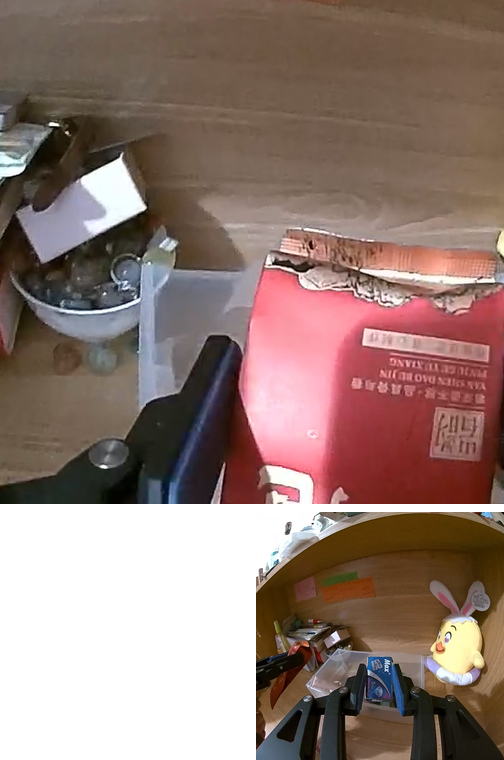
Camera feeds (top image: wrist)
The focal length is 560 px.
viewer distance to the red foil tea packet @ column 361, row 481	99 millimetres
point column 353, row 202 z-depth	415 millimetres
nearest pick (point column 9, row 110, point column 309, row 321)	point column 309, row 321
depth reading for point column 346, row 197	411 millimetres
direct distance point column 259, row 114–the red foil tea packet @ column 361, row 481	300 millimetres
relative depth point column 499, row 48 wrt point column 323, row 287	237 millimetres
